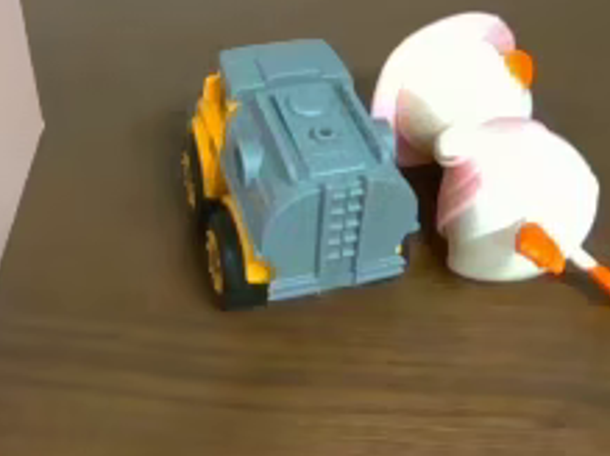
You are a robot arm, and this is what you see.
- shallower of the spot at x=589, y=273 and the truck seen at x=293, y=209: the truck seen at x=293, y=209
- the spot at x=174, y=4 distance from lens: 44.5cm
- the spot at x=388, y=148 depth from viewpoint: 26.5cm
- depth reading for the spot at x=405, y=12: 44.8cm
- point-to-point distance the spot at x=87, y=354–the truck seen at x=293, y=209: 8.7cm
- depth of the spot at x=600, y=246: 33.7cm
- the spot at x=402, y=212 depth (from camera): 27.0cm
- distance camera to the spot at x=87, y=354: 29.0cm
